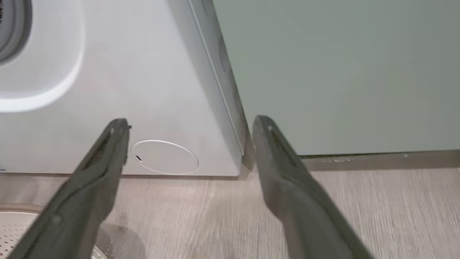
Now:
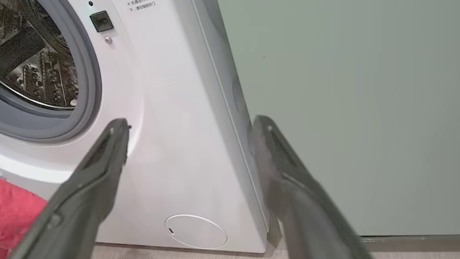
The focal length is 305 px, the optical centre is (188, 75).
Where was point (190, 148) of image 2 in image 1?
[148, 62]
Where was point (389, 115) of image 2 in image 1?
[392, 6]
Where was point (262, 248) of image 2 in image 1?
[236, 171]
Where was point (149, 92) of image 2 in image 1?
out of view
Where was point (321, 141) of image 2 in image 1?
[305, 46]
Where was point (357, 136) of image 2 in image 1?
[349, 38]
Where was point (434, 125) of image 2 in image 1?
[446, 18]
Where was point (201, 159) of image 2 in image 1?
[162, 75]
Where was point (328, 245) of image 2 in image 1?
on the gripper
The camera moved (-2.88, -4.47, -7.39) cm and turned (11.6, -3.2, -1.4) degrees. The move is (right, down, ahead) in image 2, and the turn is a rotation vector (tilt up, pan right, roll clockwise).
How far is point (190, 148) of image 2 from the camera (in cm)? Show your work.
Same point in image 1: (148, 62)
Lens distortion: small
Without the rotation = (148, 62) rotated by (-11.6, 3.2, 1.4) degrees = (164, 123)
Disparity in x = 164 − 190 = -26 px
Pixels from centre = 164 − 188 = -24 px
Depth = (focal length × move right − pixels from centre × move ahead) ÷ disparity = (305 × (-2.88) − (-24) × (-7.39)) ÷ (-26) = (-878.4 − 177.36) ÷ (-26) = -1055.76 ÷ (-26) = 40.6 cm
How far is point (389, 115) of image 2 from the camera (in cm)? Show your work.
Same point in image 1: (392, 6)
Lens distortion: small
Without the rotation = (392, 6) rotated by (-11.6, 3.2, 1.4) degrees = (413, 73)
Disparity in y = 73 − 115 = -42 px
Pixels from centre = 73 − 75 = -2 px
Depth = (focal length × move down − pixels from centre × move ahead) ÷ disparity = (305 × (-4.47) − (-2) × (-7.39)) ÷ (-42) = (-1363.35 − 14.78) ÷ (-42) = -1378.13 ÷ (-42) = 32.8 cm
